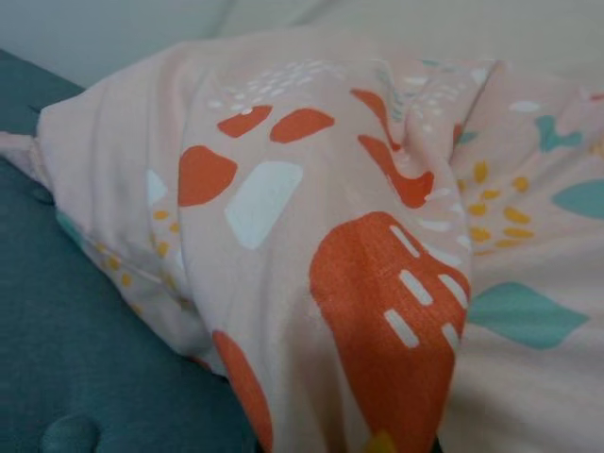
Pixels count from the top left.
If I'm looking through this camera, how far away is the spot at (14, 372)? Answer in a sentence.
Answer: It's about 19.7 cm away.
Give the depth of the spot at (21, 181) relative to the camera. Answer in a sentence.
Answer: It's 34.1 cm away.
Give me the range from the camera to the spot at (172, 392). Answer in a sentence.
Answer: It's about 24.2 cm away.
